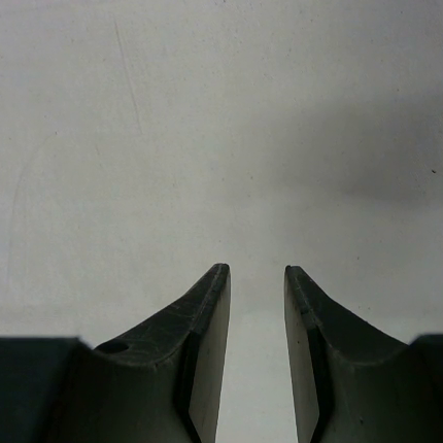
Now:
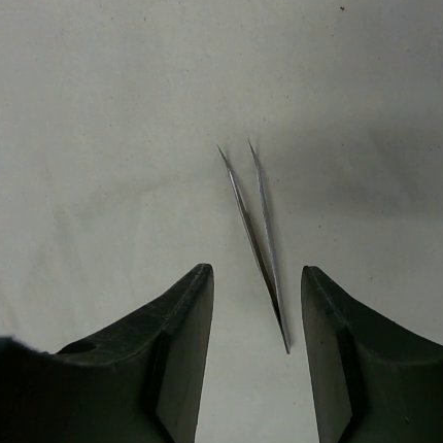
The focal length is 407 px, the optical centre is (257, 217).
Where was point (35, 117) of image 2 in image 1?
[147, 254]
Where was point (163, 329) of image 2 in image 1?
on the gripper
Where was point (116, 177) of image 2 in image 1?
hidden
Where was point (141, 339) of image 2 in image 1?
on the gripper
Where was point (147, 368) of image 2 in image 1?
on the gripper
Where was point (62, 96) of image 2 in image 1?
[173, 238]
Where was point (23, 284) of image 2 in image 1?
hidden
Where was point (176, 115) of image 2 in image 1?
[277, 255]
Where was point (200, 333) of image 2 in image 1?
on the gripper
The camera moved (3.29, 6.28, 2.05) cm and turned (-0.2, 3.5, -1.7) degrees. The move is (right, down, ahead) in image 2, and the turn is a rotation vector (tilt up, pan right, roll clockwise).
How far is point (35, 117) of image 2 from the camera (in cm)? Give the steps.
Same point in image 1: (147, 254)
Lens distortion: small
Without the rotation = (147, 254) rotated by (0.2, -3.5, 1.7) degrees = (119, 250)
Parallax in y = 250 - 117 = 133 px
Pixels from centre = 250 - 217 = 33 px
Depth = (focal length × move down - pixels from centre × move ahead) / parallax = (407 × 6.28 - 33 × 2.05) / 133 = (2555.96 - 67.65) / 133 = 2488.31 / 133 = 18.7 cm
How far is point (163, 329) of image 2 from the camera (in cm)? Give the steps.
Same point in image 1: it moves with the camera, so can't triangulate
Estimated depth ≈ 8.6 cm
